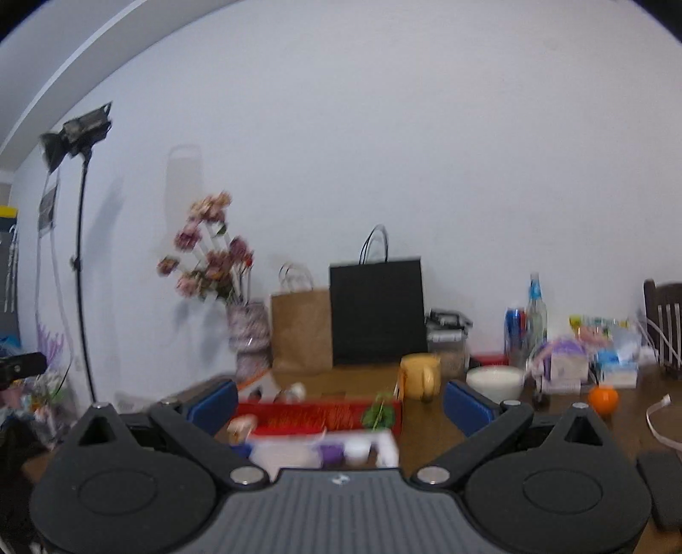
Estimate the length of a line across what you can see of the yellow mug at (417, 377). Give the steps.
Real size ≈ 9.1 cm
Opposite edges: (400, 377), (440, 377)
Size in the image = 440 - 400 = 40 px
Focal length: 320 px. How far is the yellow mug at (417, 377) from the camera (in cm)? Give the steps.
Distance = focal length * real size / size in the image = 320 * 9.1 / 40 = 72.8 cm
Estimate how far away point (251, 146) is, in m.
1.022
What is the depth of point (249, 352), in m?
0.945
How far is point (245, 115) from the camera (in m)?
1.021
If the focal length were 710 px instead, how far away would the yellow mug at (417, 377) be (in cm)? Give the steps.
Distance = focal length * real size / size in the image = 710 * 9.1 / 40 = 161.5 cm
